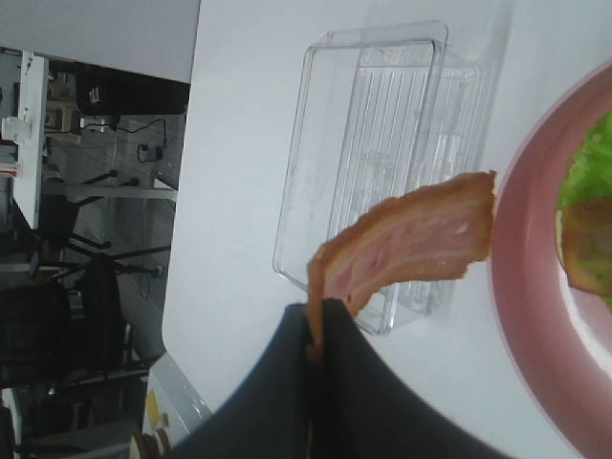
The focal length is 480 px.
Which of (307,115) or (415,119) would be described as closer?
(415,119)

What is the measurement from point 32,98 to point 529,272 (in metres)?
2.225

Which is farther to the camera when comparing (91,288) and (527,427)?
(91,288)

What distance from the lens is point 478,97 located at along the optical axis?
0.307 metres

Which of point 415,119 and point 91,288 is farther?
point 91,288

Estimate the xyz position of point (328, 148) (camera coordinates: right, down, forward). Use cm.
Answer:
(2.0, -5.6, 42.3)

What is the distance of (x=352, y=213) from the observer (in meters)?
0.396

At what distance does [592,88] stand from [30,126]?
227.4 cm

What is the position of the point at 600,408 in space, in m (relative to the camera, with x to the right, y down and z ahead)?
(0.143, 0.095, 0.234)

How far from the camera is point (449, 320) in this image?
31.9 cm

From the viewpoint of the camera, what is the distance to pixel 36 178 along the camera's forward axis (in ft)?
6.496

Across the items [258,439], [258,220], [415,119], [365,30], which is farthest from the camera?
[258,220]

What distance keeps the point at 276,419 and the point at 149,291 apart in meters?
2.927

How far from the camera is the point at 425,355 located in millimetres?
334

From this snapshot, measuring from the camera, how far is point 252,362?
52.0 centimetres

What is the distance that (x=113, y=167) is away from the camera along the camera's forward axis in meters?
3.656

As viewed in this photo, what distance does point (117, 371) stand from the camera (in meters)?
2.452

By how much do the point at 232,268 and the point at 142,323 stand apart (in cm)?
256.3

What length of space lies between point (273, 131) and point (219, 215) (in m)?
0.151

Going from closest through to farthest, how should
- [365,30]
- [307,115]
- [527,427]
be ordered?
[527,427] < [365,30] < [307,115]

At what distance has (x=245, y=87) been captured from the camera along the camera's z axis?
54.9 cm

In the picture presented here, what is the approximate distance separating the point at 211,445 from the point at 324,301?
0.056 metres

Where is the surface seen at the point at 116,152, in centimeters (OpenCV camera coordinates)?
(-141.9, -44.7, 359.7)
